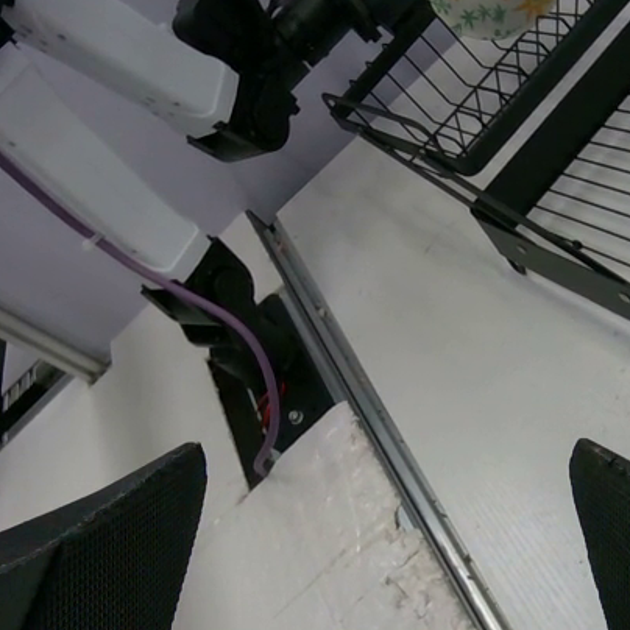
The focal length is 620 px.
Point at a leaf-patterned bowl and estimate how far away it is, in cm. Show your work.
Pixel: (481, 10)
Edges: (434, 9), (551, 9)
Size in the image = 551 - 434 = 117 px
Physical size ≈ 10.1 cm
Distance = focal length · physical size / size in the image = 620 · 10.1 / 117 = 53.5 cm
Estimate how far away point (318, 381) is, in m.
0.578
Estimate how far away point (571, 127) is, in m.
0.505
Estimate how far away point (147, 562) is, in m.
0.111
